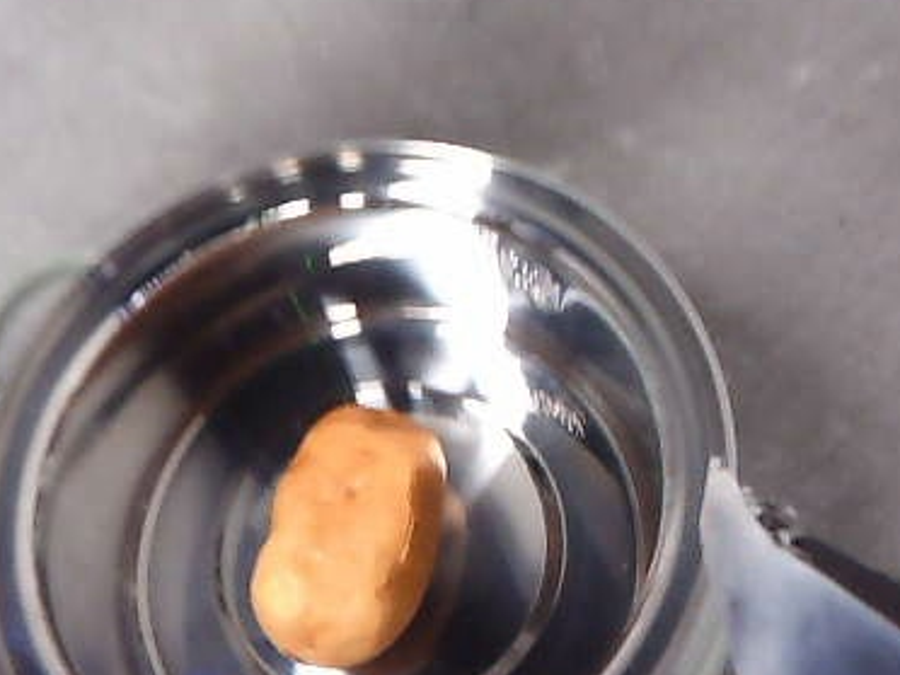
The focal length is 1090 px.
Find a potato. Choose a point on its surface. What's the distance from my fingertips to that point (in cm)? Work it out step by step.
Where the fingertips would meet: at (335, 519), depth ≈ 13.4 cm
Potato: at (354, 533), depth ≈ 35.4 cm
Ahead = object depth - fingertip depth = 35.4 - 13.4 = 22.0 cm
Right of the fingertips ≈ 0.6 cm
Down from the fingertips ≈ 4.7 cm
Straight-line distance = √(ahead² + right² + down²) = √(22.0² + 0.6² + 4.7²) = 22.5 cm
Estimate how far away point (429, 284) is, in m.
0.408
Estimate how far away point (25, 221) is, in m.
0.599
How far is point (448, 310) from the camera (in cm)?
41.4
